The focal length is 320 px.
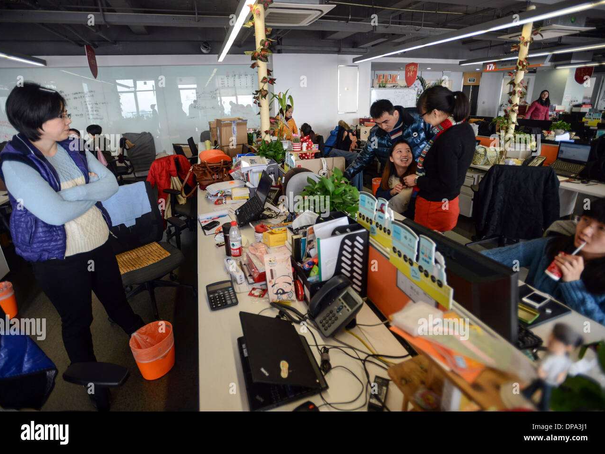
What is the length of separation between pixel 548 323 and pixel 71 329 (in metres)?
2.40

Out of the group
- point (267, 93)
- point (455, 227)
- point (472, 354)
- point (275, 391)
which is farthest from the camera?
point (455, 227)

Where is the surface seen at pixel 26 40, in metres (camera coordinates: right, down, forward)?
(-6.16, -4.15, 7.22)

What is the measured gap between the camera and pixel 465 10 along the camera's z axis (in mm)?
7521

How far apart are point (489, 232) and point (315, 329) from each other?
2694 millimetres

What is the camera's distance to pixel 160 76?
8113 millimetres

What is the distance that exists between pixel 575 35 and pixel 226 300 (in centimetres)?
1259

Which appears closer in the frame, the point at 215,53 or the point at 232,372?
the point at 232,372

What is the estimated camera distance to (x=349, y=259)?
153cm

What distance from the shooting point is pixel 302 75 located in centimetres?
906

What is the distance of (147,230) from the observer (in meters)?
2.70

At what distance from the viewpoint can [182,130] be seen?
28.3 ft

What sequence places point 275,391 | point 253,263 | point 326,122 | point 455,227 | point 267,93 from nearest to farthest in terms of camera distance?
point 275,391 → point 253,263 → point 267,93 → point 455,227 → point 326,122

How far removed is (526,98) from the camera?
14.3 metres

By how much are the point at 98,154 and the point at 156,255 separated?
2875mm

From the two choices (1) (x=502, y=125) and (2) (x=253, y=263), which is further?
(1) (x=502, y=125)

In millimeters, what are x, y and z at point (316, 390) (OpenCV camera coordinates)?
(48, 577, 1135)

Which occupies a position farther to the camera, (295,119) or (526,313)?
(295,119)

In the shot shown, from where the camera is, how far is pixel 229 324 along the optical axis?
4.90 ft

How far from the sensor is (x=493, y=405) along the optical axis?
690 millimetres

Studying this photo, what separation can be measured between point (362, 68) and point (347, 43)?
2.64 ft

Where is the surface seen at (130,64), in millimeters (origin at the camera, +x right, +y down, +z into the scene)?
(-4196, -3941, 7850)

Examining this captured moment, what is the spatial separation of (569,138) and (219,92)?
7804mm
